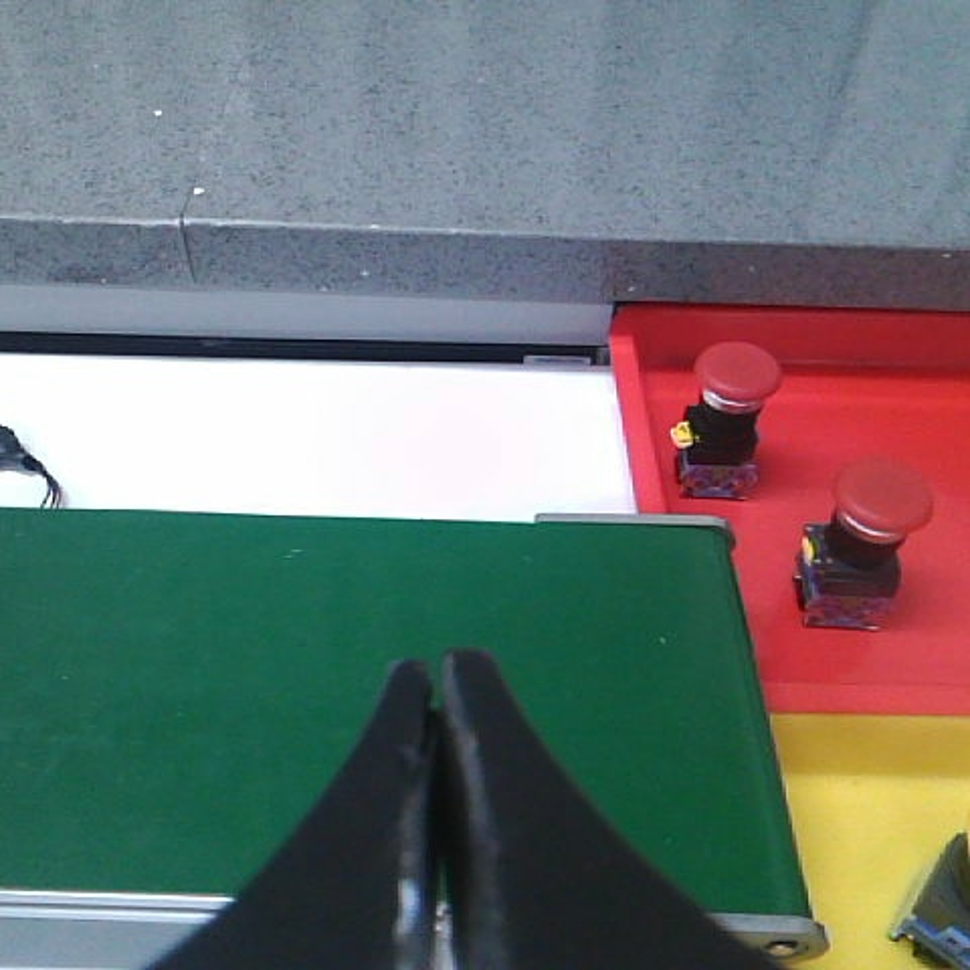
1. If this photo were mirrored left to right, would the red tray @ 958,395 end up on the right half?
No
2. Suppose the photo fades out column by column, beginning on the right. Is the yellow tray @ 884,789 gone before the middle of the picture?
Yes
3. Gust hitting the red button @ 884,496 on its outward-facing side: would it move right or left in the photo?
Left
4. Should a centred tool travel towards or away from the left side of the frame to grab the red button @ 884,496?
Away from
